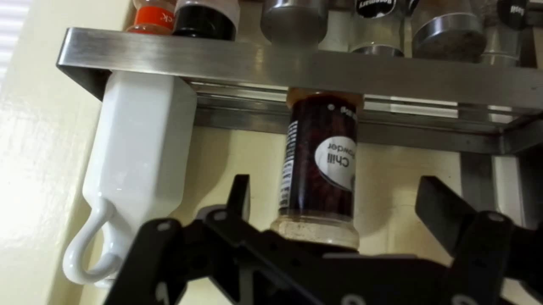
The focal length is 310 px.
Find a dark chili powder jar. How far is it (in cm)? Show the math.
Position in the image: (324, 160)
Edges: (314, 242), (332, 92)
Size in pixels = sqrt((332 - 314)^2 + (242 - 92)^2) = 151 px
Physical size: about 8.3 cm
Distance from the camera = focal length * physical size / size in pixels = 310 * 8.3 / 151 = 17.0 cm
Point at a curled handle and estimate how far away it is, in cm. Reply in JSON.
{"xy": [74, 253], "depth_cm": 16.1}
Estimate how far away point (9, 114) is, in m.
0.235
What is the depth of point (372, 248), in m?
0.229
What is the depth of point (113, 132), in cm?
18.9
